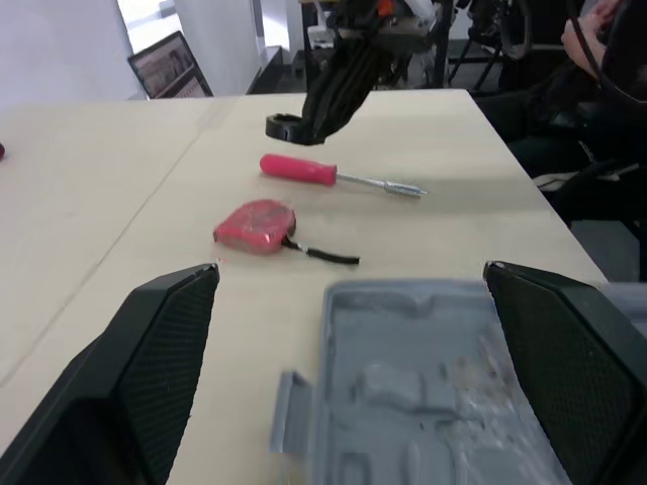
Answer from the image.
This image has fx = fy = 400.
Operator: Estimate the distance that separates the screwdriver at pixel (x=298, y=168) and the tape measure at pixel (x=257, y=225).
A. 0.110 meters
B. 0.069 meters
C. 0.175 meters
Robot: A
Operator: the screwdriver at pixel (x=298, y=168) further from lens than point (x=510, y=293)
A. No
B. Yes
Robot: B
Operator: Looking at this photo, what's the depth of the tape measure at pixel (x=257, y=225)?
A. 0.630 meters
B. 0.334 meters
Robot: B
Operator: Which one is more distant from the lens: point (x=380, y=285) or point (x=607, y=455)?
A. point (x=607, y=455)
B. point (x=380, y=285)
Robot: B
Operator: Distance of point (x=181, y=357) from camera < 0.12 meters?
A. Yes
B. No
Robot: A
